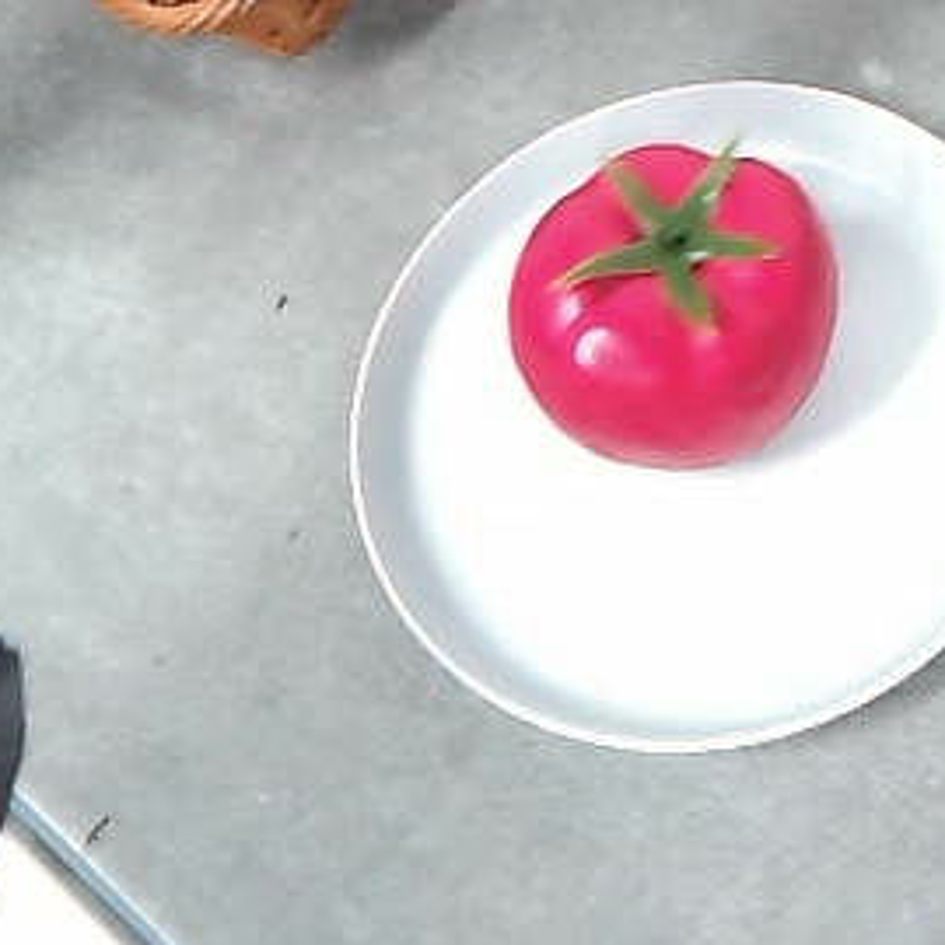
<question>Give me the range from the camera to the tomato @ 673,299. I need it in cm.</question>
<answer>Roughly 36.2 cm.</answer>
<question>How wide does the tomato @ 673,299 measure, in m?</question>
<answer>My estimate is 0.077 m.</answer>
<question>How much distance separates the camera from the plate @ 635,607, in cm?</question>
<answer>It's roughly 39.6 cm from the lens.</answer>
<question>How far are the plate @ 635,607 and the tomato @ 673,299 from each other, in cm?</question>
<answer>Looks like 8.5 cm.</answer>
